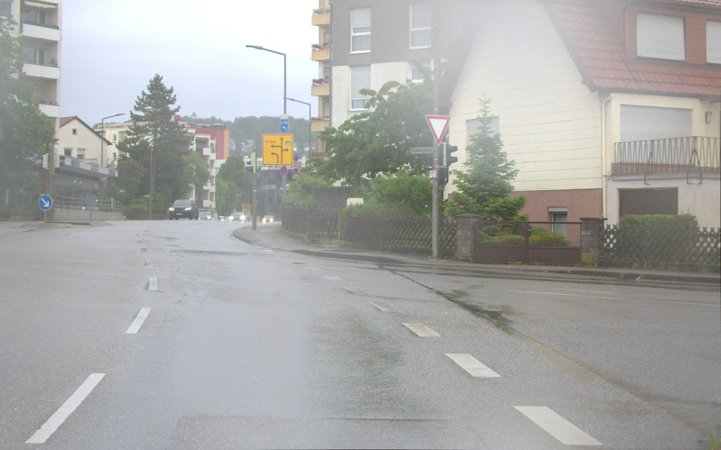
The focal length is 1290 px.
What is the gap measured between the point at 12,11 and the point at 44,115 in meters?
6.18

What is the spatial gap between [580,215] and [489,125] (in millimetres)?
5066

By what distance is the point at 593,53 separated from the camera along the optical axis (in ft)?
108

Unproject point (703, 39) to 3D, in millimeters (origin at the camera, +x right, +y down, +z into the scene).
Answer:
(9311, -4847, 34663)

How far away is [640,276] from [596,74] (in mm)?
7852

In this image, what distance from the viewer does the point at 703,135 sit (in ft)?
111

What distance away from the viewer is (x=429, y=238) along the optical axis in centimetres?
3265

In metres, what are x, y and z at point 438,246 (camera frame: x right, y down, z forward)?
(2.04, 0.66, 32.64)

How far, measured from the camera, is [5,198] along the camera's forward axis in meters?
77.2

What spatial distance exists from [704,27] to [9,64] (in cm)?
4681

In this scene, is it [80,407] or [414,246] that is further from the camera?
[414,246]

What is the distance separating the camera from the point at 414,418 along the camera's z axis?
9100 mm

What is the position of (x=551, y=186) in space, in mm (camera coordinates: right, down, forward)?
(5237, -909, 34932)

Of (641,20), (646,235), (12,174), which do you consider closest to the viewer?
(646,235)

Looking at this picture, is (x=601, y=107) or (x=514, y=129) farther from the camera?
(x=514, y=129)

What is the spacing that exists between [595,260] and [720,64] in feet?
29.5

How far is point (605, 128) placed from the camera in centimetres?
3283

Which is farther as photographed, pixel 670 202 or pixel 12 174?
pixel 12 174

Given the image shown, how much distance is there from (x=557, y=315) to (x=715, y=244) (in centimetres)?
1407

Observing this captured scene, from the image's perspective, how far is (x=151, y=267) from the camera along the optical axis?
82.8ft

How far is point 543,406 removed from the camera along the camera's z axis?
9.77 metres

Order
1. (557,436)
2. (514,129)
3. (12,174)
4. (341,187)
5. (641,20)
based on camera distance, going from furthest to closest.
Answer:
1. (12,174)
2. (341,187)
3. (514,129)
4. (641,20)
5. (557,436)

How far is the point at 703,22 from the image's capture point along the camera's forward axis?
34.6m
